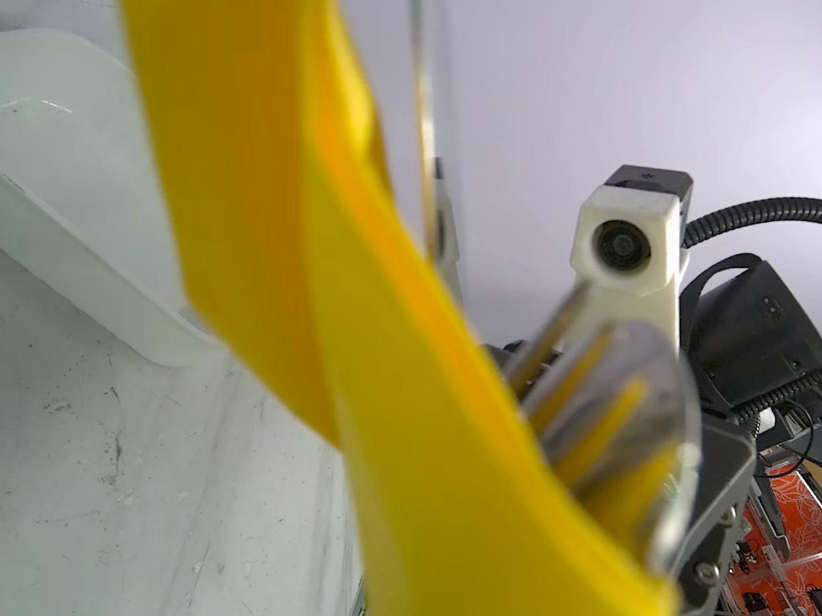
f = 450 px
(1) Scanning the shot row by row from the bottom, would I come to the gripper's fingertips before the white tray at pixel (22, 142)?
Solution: yes
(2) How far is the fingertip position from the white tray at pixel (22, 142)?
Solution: 44.7 centimeters
